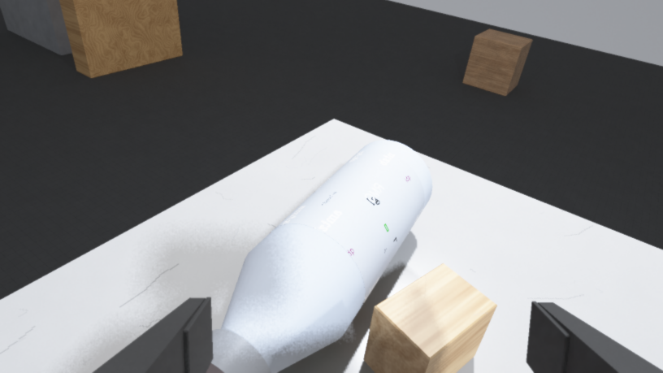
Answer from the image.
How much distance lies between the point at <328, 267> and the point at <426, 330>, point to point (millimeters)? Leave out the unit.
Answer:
45
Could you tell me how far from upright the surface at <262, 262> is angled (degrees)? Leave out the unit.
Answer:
55
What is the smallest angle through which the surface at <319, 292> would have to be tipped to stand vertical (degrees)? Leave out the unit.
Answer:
43
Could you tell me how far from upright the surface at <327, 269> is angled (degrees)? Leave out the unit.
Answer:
57
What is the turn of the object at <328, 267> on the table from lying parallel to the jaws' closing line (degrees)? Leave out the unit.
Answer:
62
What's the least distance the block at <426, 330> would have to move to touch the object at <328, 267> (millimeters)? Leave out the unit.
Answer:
8
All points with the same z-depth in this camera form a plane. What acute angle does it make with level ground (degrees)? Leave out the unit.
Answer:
55
